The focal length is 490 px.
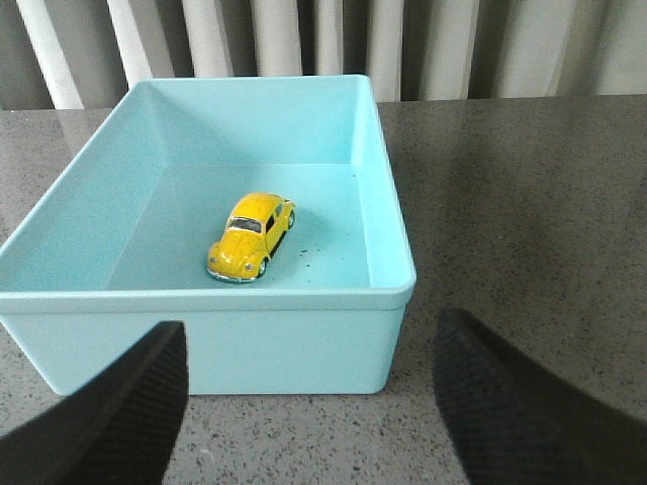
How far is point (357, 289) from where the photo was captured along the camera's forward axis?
9.98 inches

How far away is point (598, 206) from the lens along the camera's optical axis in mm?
481

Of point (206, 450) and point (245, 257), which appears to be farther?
point (245, 257)

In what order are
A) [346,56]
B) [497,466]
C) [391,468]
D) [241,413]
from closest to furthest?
[497,466]
[391,468]
[241,413]
[346,56]

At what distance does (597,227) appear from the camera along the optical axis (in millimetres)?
455

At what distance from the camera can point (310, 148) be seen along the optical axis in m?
0.548

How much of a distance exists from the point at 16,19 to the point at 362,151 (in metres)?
0.506

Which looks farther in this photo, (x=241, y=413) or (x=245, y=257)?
(x=245, y=257)

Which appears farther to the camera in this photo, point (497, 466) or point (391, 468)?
point (391, 468)

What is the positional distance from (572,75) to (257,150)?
0.452 m

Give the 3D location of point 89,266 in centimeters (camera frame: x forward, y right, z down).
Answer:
(37.4, -17.6, 3.5)

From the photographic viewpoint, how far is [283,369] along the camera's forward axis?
29.5 centimetres

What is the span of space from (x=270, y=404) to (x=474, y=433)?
245mm

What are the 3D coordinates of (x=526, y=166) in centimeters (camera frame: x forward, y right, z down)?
(54.3, 22.0, -5.9)

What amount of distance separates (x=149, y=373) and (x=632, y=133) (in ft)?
2.154

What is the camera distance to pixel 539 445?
0.071 m

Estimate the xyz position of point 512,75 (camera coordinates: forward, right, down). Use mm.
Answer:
(672, 253, -195)

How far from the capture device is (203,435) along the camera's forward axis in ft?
0.982

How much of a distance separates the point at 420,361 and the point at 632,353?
147 millimetres

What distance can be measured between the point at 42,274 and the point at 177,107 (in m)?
0.255

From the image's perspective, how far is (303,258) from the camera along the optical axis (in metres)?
0.428

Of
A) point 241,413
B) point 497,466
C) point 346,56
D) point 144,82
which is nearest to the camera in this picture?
point 497,466

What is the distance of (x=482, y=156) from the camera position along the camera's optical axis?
1.851 feet
